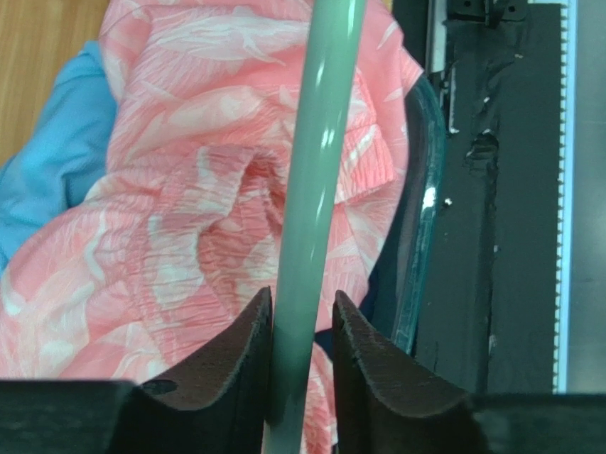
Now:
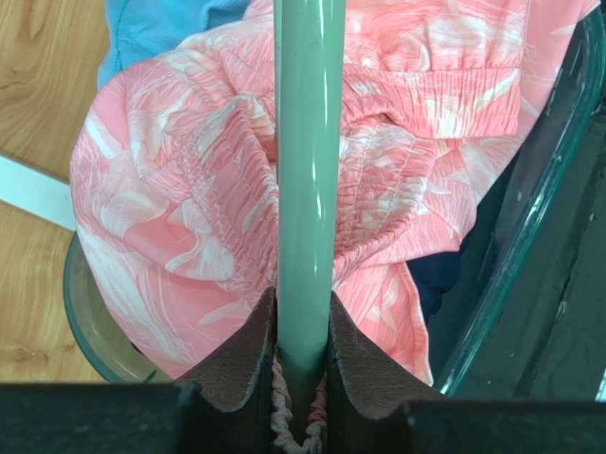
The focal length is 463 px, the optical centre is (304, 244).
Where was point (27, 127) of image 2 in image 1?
out of view
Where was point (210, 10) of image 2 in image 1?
[64, 175]
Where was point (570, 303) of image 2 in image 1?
[499, 336]
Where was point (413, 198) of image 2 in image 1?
hidden
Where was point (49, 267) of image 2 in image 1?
out of view
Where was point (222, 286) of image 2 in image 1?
hidden
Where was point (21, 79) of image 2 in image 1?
out of view
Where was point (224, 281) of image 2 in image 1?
hidden
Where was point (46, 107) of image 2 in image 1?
out of view
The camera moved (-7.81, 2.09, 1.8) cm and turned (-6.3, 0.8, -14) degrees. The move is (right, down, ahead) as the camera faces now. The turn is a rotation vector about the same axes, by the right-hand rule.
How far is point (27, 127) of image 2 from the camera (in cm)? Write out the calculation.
Same point in image 1: out of view, so can't triangulate
Estimated depth ~ 34.5 cm
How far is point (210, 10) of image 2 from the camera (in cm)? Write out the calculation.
Same point in image 1: (64, 175)
Lens distortion: small
With the camera's turn undone = (64, 175) rotated by (6.3, -0.8, 14) degrees = (80, 62)
Disparity in x = 80 - 210 = -130 px
Pixels from centre = 80 - 304 = -224 px
Depth = (focal length * move right - pixels from centre * move ahead) / disparity = (463 * (-7.81) - (-224) * 1.8) / (-130) = (-3616.03 - (-403.2)) / (-130) = -3212.83 / (-130) = 24.7 cm
